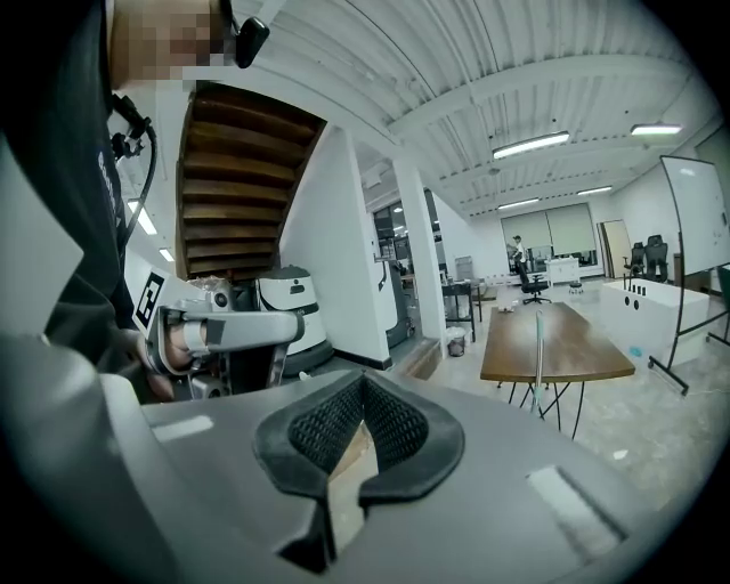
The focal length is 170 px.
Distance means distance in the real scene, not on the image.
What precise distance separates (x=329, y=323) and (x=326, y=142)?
2.051 metres

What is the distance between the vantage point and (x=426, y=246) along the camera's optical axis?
1930mm

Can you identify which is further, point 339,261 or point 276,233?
point 276,233

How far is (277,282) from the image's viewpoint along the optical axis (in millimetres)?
1539

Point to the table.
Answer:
(566, 337)

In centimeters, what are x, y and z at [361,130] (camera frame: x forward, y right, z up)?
(141.7, -4.6, 158.5)

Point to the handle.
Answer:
[541, 332]

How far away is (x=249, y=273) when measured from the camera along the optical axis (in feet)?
7.575

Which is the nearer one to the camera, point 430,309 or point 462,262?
point 430,309

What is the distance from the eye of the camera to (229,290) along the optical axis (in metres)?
1.384

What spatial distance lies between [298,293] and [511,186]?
209.75 inches

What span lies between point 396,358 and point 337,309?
797 mm

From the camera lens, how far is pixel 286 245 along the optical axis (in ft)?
7.906

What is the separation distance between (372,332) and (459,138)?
2.823 metres

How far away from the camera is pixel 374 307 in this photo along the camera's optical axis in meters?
1.442

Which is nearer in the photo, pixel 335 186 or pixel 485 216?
pixel 335 186

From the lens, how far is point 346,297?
5.440ft

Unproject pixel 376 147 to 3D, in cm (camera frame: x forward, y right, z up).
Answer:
(171.2, 13.5, 161.8)

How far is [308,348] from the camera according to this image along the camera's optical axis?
164.8 centimetres
